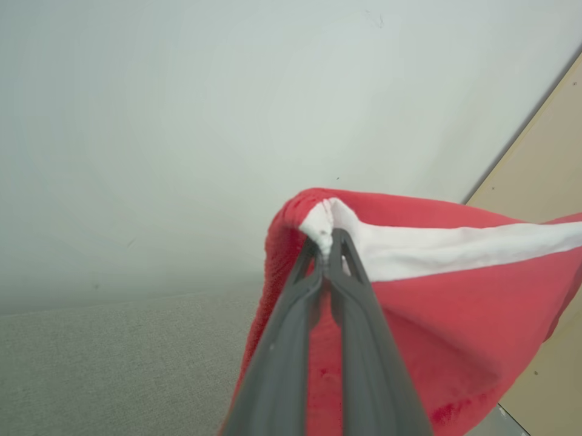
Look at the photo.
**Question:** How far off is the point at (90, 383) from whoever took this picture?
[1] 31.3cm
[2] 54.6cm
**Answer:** [1] 31.3cm

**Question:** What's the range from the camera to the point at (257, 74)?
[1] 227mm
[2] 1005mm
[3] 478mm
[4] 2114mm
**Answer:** [3] 478mm

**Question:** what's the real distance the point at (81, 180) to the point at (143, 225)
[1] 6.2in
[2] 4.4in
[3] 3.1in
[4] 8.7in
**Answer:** [2] 4.4in

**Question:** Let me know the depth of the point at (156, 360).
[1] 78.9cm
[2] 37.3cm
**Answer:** [2] 37.3cm

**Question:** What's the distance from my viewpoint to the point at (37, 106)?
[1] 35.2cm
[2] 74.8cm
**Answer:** [1] 35.2cm

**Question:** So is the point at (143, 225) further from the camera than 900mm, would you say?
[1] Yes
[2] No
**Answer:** [2] No

